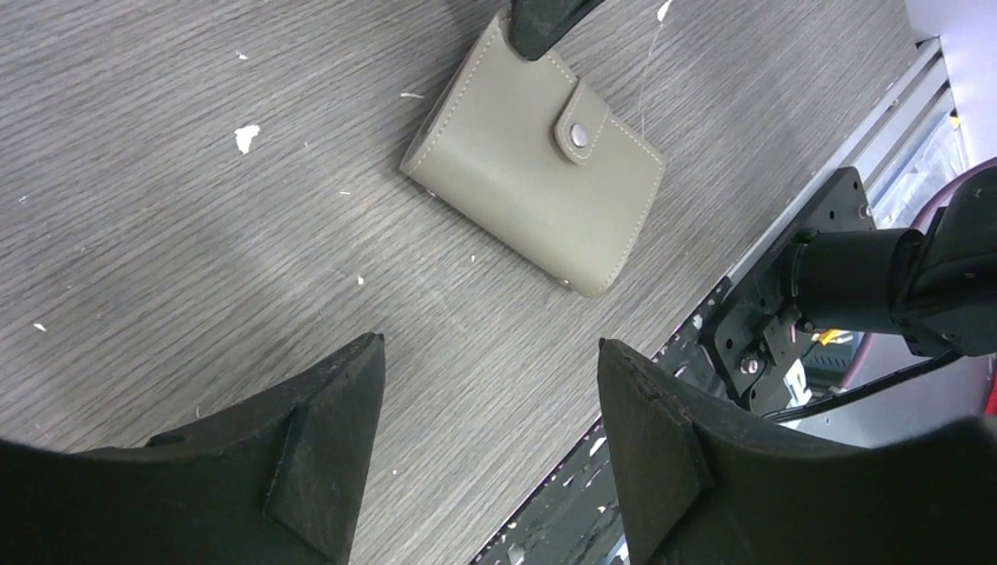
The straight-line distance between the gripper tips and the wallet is 8 cm.
